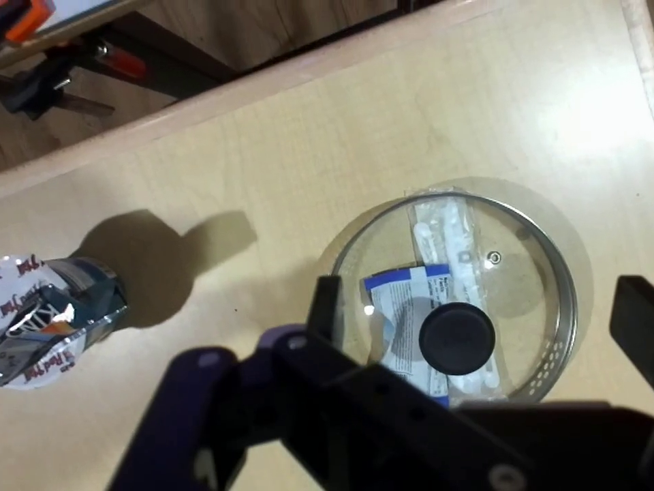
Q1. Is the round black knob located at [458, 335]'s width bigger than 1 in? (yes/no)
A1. Yes.

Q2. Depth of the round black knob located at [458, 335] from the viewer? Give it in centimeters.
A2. About 35.2 cm.

